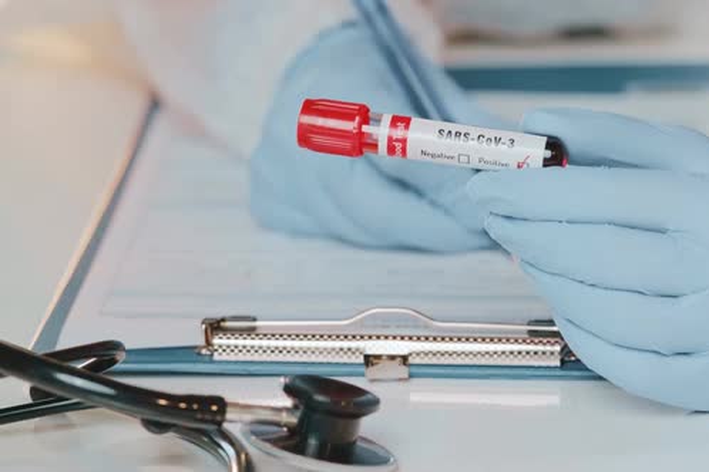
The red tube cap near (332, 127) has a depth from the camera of 0.551m.
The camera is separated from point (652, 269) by 0.540m.
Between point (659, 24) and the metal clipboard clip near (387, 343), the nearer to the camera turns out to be the metal clipboard clip near (387, 343).
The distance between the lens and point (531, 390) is 0.571m.
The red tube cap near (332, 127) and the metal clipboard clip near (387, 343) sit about 0.073m from each other.
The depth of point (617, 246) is 0.543m.
